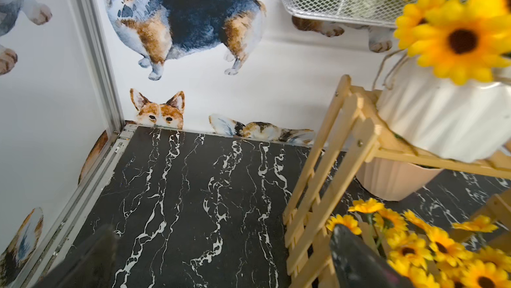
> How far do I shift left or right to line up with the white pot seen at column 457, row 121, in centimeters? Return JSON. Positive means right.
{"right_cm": 17.6}
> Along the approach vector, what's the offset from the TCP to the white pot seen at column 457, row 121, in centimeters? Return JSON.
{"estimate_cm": 8.1}
